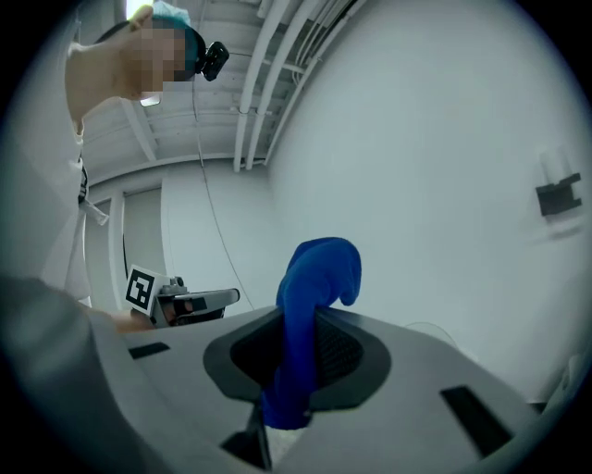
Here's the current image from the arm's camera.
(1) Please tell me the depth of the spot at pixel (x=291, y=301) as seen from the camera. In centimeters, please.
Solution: It's 9.7 cm away.
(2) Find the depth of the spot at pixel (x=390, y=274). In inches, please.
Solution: It's roughly 26.1 in from the lens.
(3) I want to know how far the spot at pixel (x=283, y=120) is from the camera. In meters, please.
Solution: It's about 1.263 m away.
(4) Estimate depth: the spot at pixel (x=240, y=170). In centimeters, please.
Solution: Close to 192.0 cm.
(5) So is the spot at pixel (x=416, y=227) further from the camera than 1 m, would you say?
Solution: no
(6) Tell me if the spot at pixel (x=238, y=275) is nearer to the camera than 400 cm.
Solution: yes
